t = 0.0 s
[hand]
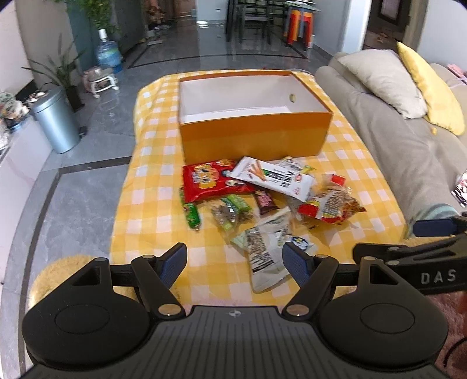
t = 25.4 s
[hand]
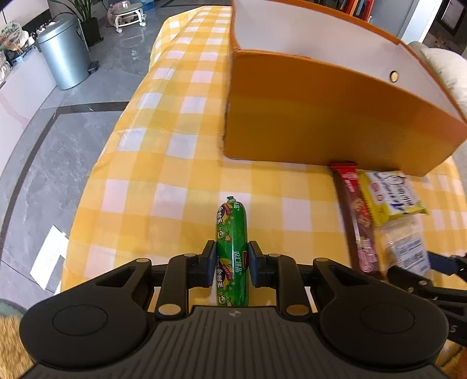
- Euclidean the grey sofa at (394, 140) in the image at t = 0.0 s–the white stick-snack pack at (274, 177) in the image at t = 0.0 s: 52.2 centimetres
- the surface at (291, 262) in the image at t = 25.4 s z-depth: 9.5 centimetres
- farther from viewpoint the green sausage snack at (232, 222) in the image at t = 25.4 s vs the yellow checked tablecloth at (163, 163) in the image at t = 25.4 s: the yellow checked tablecloth
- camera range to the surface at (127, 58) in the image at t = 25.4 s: 95.8 centimetres
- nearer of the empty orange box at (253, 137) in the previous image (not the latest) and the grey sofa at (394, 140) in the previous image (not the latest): the empty orange box
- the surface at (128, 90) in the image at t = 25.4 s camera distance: 82.2 centimetres
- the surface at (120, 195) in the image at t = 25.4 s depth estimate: 18.1 centimetres
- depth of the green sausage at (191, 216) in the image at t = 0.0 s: 34.7 centimetres
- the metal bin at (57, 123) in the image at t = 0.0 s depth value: 93.7 centimetres
